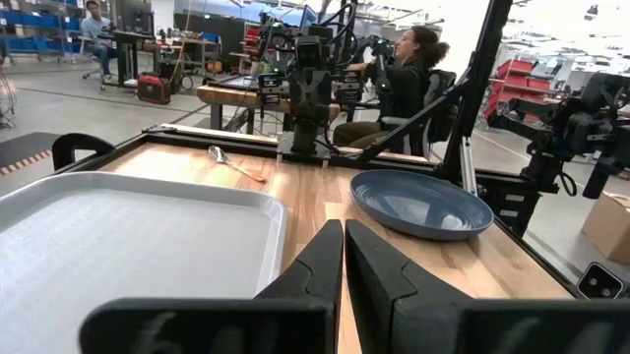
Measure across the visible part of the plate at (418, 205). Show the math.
Actual size ≈ 24.8 cm
Opposite edges: (350, 186), (490, 225)
Apparent size = sqrt((490 - 350)^2 + (225 - 186)^2) = 145 px
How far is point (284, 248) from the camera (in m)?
0.423
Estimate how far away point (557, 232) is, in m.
2.672
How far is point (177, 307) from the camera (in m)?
0.035
